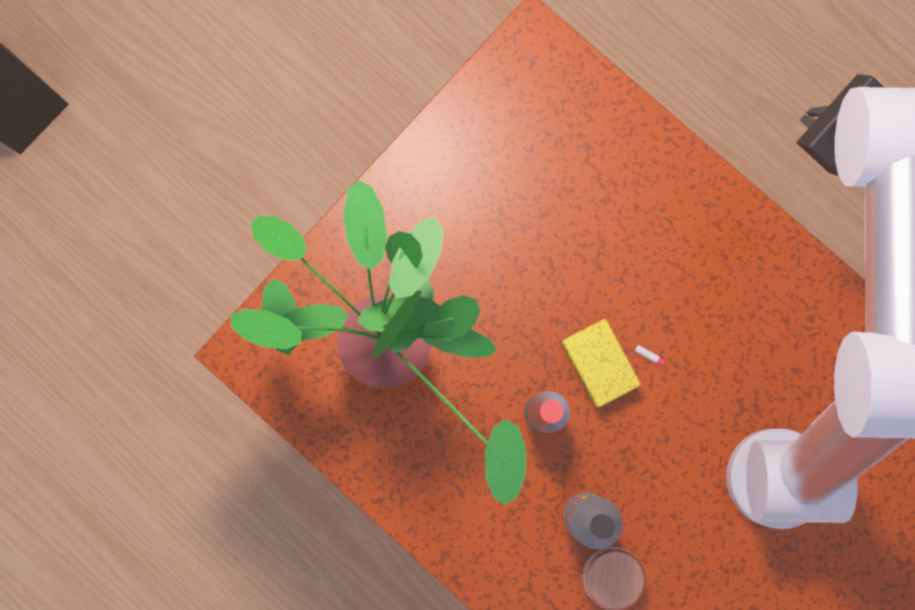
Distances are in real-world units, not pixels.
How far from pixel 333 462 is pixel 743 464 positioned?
1.902 feet

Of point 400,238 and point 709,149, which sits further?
point 709,149

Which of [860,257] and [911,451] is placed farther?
[860,257]

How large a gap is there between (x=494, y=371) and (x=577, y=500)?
225 mm

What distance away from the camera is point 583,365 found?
5.165 feet

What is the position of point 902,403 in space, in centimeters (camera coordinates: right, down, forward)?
(43.1, 9.6, 108.1)

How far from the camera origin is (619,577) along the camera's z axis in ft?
5.066

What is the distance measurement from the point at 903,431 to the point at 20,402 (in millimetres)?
1716

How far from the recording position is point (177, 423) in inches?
86.99

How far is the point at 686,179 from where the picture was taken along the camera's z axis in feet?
5.391

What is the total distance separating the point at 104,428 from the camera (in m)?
2.208

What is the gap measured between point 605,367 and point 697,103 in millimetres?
917

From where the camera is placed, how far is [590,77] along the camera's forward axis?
5.445ft

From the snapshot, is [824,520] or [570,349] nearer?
[824,520]

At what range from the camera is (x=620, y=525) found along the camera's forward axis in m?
1.453

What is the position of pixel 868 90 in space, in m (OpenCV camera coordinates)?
(0.431, -0.225, 1.168)

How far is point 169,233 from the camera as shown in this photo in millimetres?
2252

